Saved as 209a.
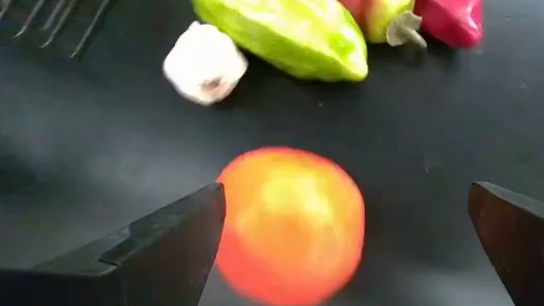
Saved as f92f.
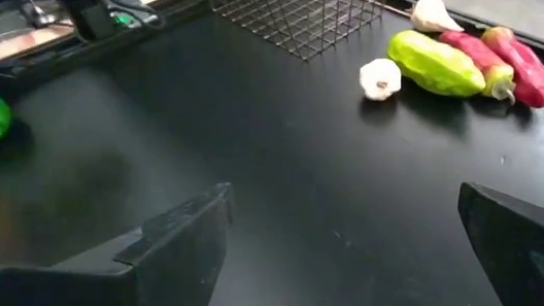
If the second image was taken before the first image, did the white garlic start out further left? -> No.
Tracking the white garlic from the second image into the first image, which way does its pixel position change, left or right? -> Left.
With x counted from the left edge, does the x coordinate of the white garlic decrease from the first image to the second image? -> No.
